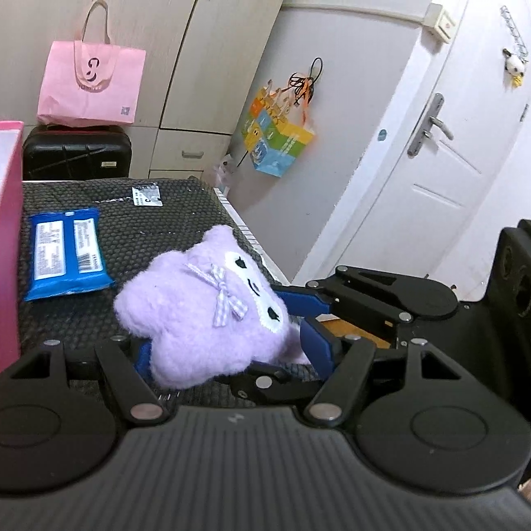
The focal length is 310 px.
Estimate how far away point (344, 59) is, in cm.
74.7
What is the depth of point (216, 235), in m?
0.17
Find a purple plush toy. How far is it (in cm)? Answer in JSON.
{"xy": [213, 316], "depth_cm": 13.1}
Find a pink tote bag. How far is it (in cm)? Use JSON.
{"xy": [90, 85], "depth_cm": 74.2}
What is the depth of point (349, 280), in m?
0.19
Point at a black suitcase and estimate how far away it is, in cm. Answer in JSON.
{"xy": [56, 152], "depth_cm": 74.2}
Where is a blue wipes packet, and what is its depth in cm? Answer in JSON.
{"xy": [67, 264], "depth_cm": 25.6}
